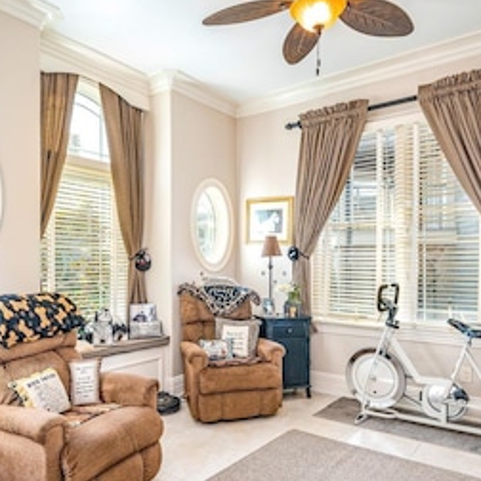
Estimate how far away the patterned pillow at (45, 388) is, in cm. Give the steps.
Edge pixels: (21, 403), (64, 386)
True size ≈ 27.1 cm
Size in pixels = √((64 − 21)² + (403 − 386)²) = 46 px
Focal length ≈ 450 px
Depth = focal length × true size ÷ size in pixels = 450 × 27.1 ÷ 46 = 265.1 cm
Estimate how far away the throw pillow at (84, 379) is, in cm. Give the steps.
Edge pixels: (84, 359), (83, 405)
True size ≈ 29.5 cm
Size in pixels = √((84 − 83)² + (405 − 359)²) = 46 px
Depth = focal length × true size ÷ size in pixels = 450 × 29.5 ÷ 46 = 288.6 cm
